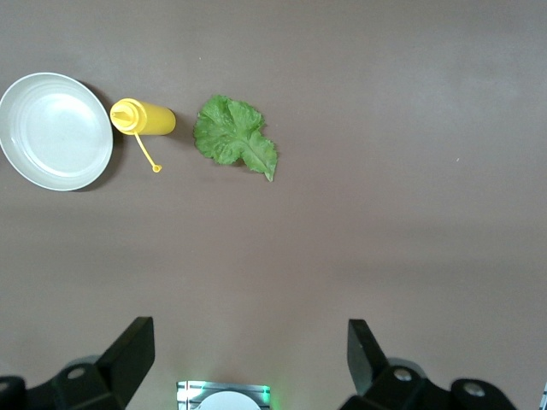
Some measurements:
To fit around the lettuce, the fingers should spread 142 mm.
